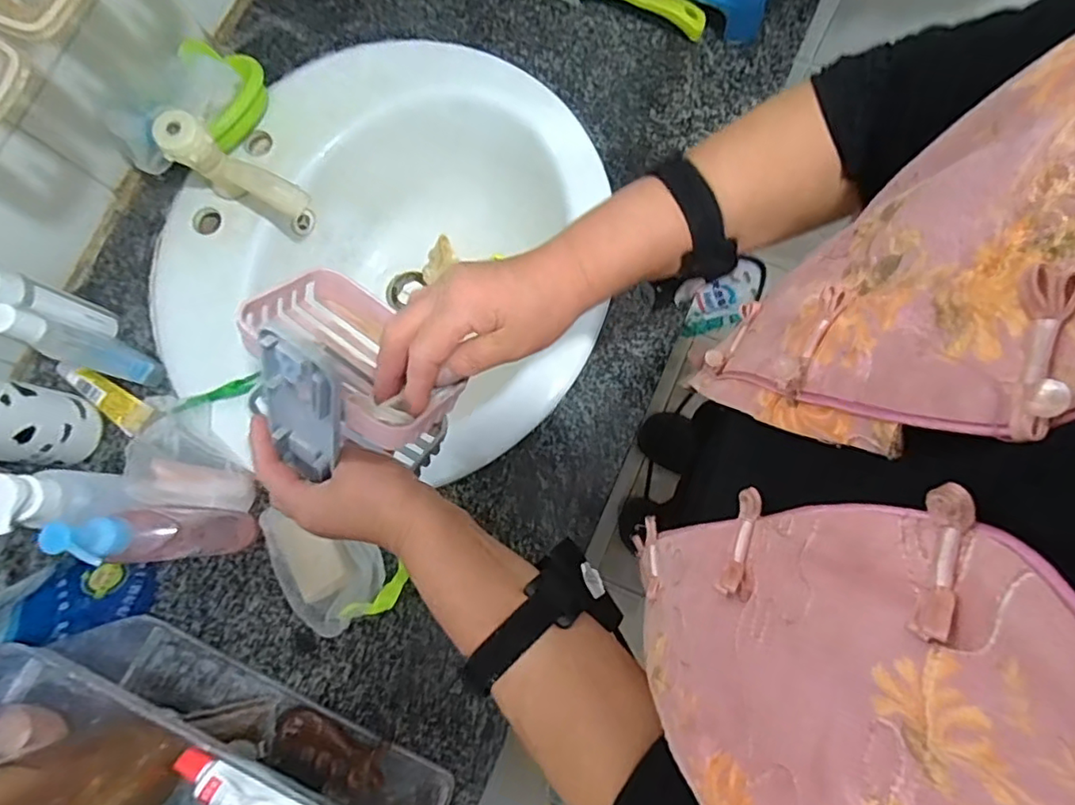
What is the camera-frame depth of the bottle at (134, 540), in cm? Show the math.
Edges: (37, 540), (258, 533)
Real size across the line of sight ≈ 17.3 cm
Apparent size = √((258 − 37)² + (540 − 533)²) = 221 px
Focal length ≈ 600 px
Distance = focal length × real size / apparent size = 600 × 17.3 / 221 = 47.0 cm
